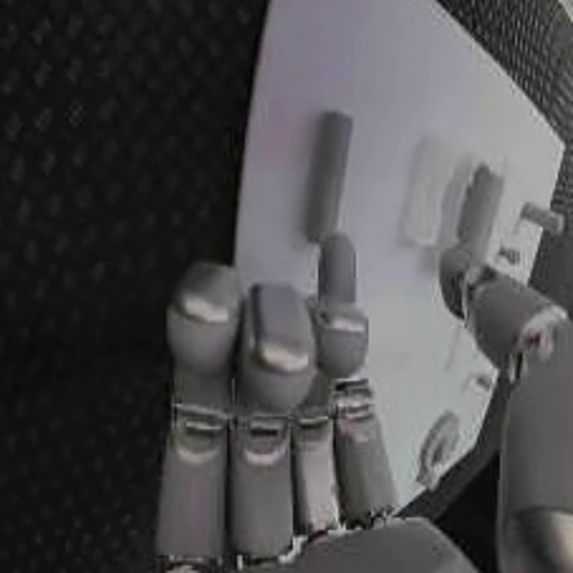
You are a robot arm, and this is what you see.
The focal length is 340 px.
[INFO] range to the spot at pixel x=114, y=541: 6.6 inches
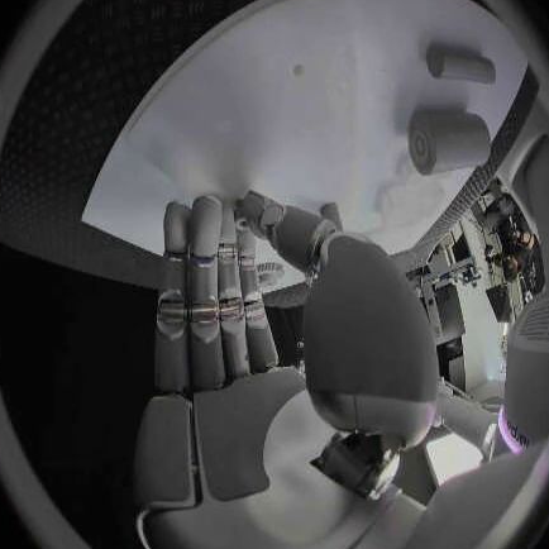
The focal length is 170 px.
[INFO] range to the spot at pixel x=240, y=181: 4.6 inches
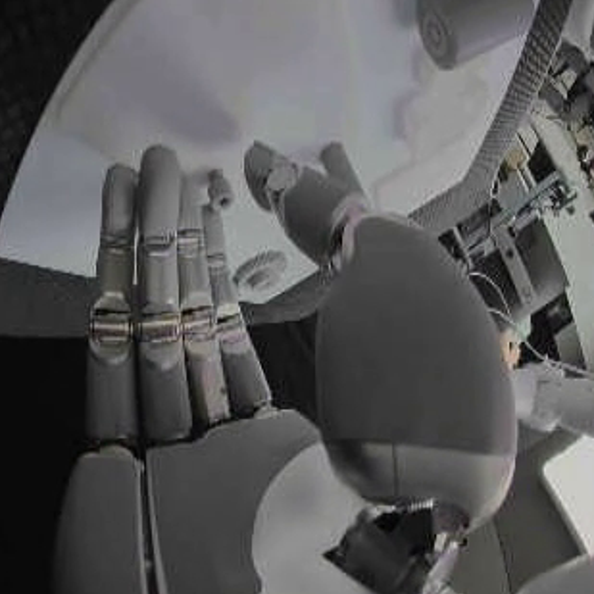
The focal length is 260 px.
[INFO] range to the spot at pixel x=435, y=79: 5.5 inches
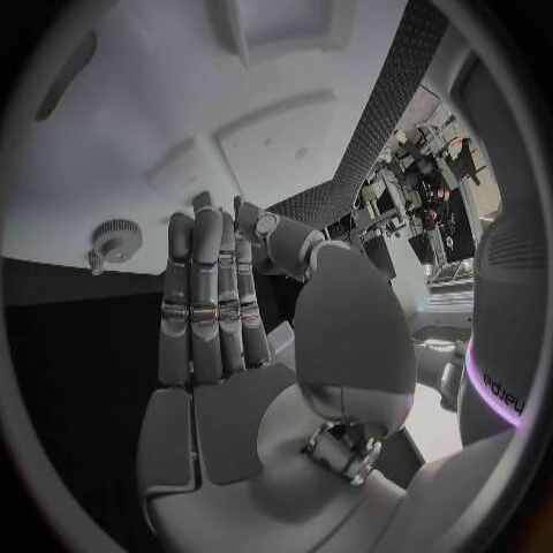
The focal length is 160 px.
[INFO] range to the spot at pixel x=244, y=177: 6.7 inches
